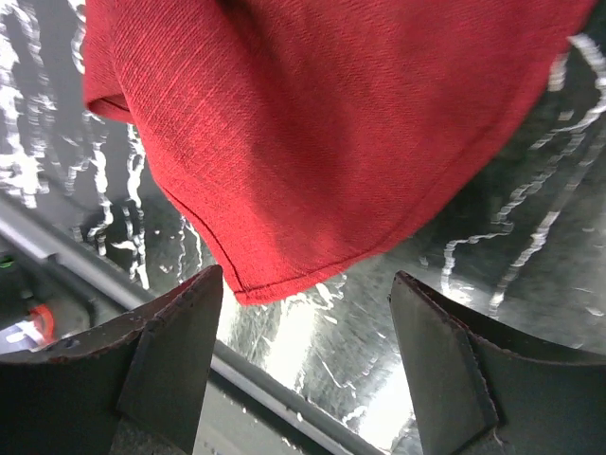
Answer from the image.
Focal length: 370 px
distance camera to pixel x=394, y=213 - 14.7 cm
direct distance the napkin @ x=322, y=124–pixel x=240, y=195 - 4.3 cm
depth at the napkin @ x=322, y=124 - 14.6 cm
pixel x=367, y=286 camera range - 17.7 cm
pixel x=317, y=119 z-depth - 14.6 cm
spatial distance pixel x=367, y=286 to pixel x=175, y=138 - 10.6 cm
